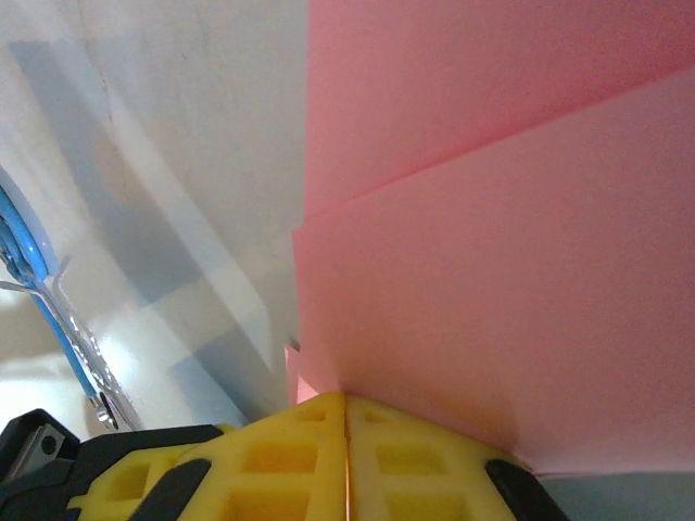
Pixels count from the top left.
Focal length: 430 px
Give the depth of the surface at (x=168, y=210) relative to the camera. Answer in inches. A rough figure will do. Approximately 5 in
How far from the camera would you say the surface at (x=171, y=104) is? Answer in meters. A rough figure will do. Approximately 0.09 m
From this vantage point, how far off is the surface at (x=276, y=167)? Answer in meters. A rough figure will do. Approximately 0.07 m
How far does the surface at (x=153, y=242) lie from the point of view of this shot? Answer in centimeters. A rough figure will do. Approximately 14 cm
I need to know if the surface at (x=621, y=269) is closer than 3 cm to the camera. Nope
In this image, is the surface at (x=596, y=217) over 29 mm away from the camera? Yep
